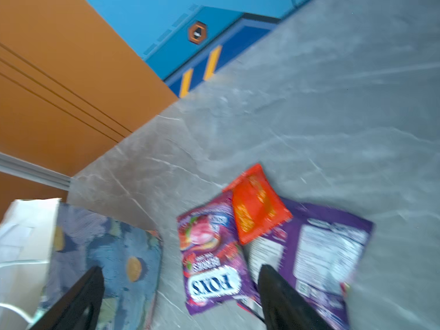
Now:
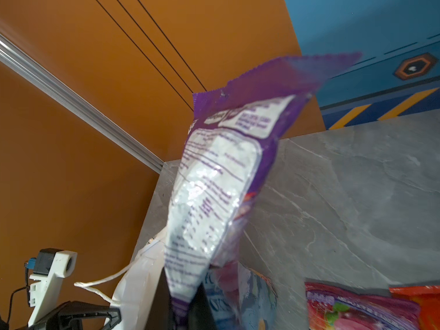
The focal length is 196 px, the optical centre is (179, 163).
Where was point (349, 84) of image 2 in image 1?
[168, 55]
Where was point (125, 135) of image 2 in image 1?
[12, 159]
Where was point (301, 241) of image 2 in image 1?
[172, 188]
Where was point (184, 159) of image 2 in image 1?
moved
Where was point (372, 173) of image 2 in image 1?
[205, 118]
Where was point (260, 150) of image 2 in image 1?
moved
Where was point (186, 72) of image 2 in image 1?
[36, 73]
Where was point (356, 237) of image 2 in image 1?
[202, 166]
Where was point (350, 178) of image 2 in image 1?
[195, 127]
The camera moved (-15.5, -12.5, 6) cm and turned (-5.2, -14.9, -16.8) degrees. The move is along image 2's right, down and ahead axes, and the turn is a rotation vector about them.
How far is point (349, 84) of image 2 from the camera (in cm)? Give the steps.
Same point in image 1: (168, 55)
Lens distortion: small, but non-square pixels can throw off triangulation
Depth by eye ≈ 37.1 cm
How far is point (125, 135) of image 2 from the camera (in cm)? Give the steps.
Same point in image 1: (12, 159)
Lens distortion: small
Without the rotation = (12, 159) rotated by (5.2, 14.9, 16.8) degrees = (92, 109)
Disparity in x = 92 − 125 = -33 px
Pixels from centre = 92 − 179 = -87 px
Depth = (focal length × move right − pixels from centre × move ahead) ÷ disparity = (196 × (-15.5) − (-87) × 6) ÷ (-33) = (-3038 − (-522)) ÷ (-33) = -2516 ÷ (-33) = 76.2 cm
